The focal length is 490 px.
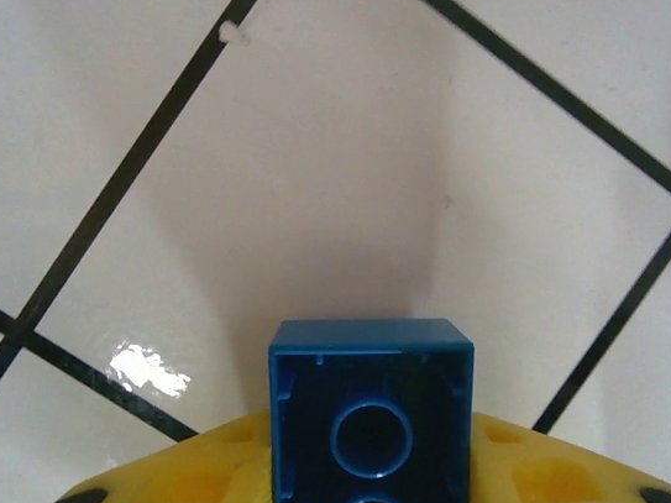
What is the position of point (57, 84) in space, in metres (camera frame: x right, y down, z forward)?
(-0.053, -0.032, 0.095)

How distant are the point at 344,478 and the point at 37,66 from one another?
95 mm

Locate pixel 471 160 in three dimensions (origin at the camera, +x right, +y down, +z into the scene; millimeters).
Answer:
(27, -18, 98)

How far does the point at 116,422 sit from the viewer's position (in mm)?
99

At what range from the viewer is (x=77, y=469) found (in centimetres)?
10.0

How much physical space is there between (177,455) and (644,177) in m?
0.10

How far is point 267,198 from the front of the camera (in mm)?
97

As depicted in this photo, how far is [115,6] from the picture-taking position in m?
0.09

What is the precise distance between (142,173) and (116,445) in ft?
0.18

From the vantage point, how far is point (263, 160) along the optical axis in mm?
97

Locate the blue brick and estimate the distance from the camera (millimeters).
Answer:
[371, 435], 86 millimeters

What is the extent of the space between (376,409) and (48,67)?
3.47 inches

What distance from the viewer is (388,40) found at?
0.314 feet

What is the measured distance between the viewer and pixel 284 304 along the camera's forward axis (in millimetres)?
98

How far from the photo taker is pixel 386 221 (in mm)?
98
